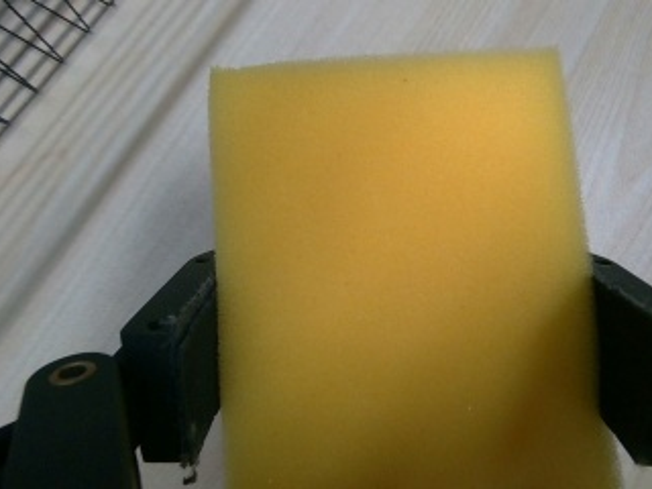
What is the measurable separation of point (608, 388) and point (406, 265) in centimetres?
4.0

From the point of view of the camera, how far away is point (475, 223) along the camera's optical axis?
71mm

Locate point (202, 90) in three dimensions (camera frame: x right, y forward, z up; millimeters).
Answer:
(-42, 153, 52)

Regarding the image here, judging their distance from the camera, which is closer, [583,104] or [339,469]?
[339,469]

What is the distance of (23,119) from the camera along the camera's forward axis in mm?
150

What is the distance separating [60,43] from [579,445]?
0.607 ft

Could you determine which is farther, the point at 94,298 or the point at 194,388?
the point at 94,298

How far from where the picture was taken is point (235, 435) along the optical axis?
73 millimetres

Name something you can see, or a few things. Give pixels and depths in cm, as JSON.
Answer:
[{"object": "held sponge", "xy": [398, 276], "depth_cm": 7.1}]

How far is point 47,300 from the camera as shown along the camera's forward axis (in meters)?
0.142

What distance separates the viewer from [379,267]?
2.80 inches

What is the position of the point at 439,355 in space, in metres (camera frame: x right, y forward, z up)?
(0.018, 0.070, -0.018)

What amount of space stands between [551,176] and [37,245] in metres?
0.148

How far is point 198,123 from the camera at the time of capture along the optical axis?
0.152m

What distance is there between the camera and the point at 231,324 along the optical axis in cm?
7.4

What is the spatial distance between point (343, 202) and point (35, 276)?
119 millimetres

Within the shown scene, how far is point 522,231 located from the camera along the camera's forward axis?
0.071 meters
